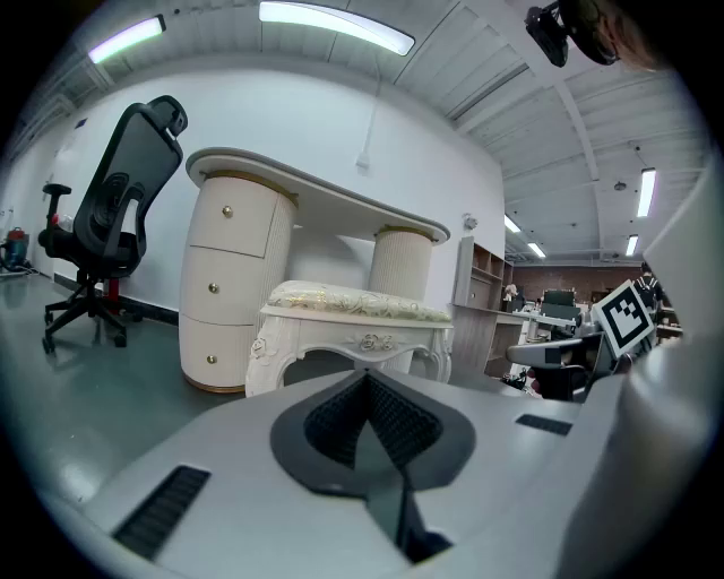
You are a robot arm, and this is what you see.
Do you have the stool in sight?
Yes.
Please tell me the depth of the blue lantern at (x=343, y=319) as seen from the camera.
Can't see any blue lantern.
